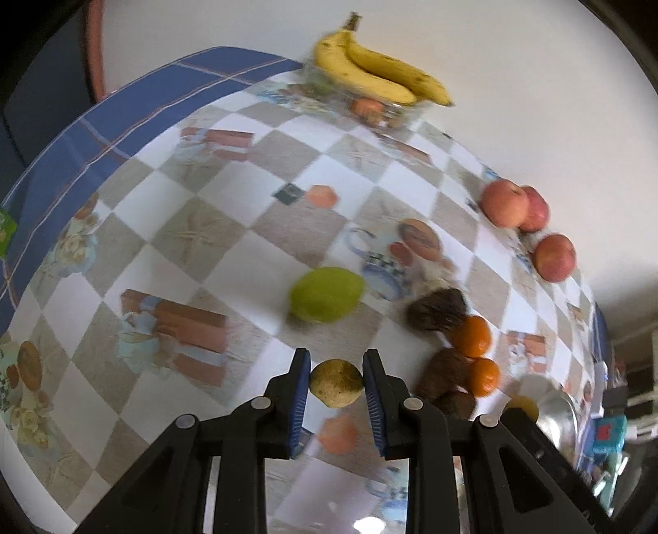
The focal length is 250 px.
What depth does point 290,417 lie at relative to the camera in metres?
0.075

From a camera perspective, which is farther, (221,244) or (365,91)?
(365,91)

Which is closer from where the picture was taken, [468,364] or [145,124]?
[468,364]

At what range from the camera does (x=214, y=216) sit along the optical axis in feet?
0.619

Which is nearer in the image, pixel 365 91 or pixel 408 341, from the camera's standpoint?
pixel 408 341

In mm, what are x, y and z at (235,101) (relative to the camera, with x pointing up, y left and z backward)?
(250, 130, -250)

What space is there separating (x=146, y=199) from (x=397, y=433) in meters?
0.254

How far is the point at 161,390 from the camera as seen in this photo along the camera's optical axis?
0.134 meters

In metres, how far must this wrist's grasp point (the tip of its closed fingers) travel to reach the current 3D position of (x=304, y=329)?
0.053

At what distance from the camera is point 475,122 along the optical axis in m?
0.311

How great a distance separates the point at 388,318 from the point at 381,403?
12.4 cm

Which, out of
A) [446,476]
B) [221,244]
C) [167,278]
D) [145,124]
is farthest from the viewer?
[145,124]

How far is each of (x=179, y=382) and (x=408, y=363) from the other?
17.3 centimetres

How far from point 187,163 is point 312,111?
0.591ft

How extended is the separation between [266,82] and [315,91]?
0.079 m

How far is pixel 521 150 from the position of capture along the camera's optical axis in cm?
29.9

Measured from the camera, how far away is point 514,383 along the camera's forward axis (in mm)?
215

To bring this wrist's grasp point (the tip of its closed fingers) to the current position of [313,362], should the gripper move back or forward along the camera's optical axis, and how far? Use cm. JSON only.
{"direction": "forward", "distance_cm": 4.1}

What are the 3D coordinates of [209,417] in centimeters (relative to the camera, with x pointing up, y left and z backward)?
(-8.6, 8.2, -13.8)

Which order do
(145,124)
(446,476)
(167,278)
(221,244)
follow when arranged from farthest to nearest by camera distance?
(145,124) > (221,244) > (167,278) > (446,476)

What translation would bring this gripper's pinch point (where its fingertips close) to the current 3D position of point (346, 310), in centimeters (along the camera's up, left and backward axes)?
(2.1, -0.9, -3.6)

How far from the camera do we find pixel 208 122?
8.82 inches

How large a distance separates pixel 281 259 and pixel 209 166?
0.125 metres

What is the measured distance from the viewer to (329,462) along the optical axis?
0.148 meters

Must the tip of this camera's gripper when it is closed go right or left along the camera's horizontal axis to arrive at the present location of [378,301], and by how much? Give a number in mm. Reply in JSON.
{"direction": "right", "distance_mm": 37}

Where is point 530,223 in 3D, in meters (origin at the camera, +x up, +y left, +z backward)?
(0.102, -0.307, -0.296)

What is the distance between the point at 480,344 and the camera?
18.5 cm
